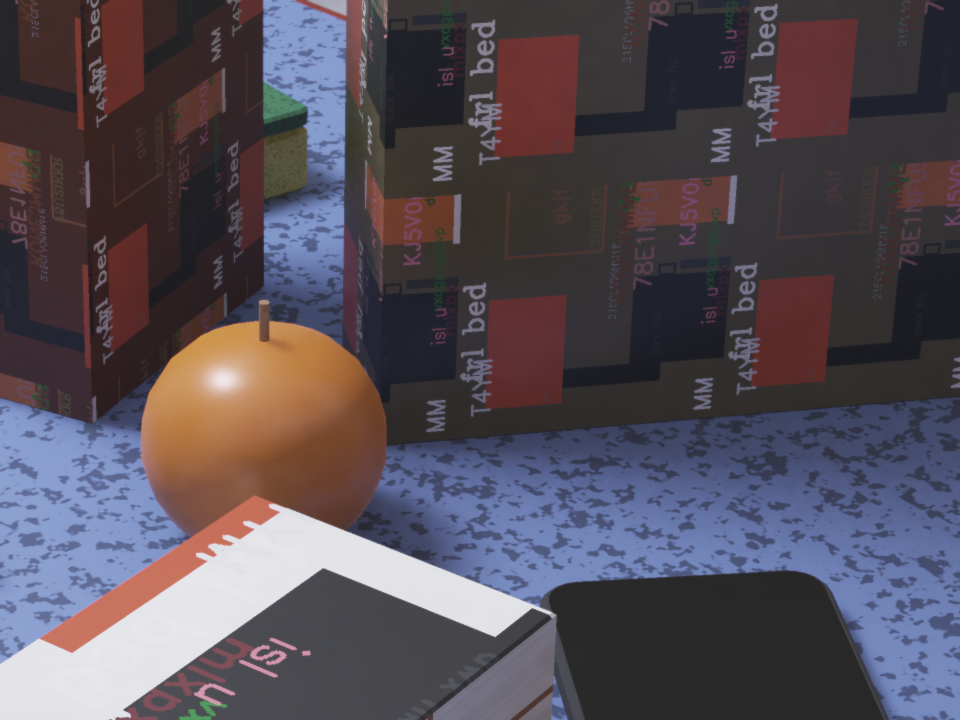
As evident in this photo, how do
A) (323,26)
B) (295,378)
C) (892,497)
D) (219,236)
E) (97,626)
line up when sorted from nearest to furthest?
(97,626) → (295,378) → (892,497) → (219,236) → (323,26)

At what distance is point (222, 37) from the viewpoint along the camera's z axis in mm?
872

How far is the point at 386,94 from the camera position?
0.805m

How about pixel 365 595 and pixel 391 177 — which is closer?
pixel 365 595

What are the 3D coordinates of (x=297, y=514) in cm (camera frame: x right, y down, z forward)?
(-4.2, 3.6, 75.0)

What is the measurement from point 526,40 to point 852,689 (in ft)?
0.595

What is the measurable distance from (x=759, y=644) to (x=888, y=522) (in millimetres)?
81

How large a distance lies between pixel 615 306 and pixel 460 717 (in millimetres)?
183

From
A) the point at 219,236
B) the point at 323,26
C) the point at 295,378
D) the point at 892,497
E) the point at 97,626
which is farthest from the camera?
the point at 323,26

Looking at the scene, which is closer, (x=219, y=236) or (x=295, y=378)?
(x=295, y=378)

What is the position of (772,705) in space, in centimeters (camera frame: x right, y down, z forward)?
(6.6, 7.8, 73.9)

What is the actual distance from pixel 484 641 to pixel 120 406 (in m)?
0.195

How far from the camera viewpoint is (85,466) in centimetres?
84.0

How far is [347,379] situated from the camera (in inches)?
30.88

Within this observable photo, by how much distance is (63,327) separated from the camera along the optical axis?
0.848 m

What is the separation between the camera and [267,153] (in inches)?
38.24

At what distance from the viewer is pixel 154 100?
2.777 ft

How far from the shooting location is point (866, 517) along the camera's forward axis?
829 mm

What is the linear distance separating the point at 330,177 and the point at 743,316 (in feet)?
0.609

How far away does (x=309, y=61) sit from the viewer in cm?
107.5

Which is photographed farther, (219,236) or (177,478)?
(219,236)

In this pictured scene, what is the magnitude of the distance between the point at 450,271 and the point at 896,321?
12.5 centimetres

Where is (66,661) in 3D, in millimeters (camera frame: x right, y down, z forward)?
(-88, 64, 694)
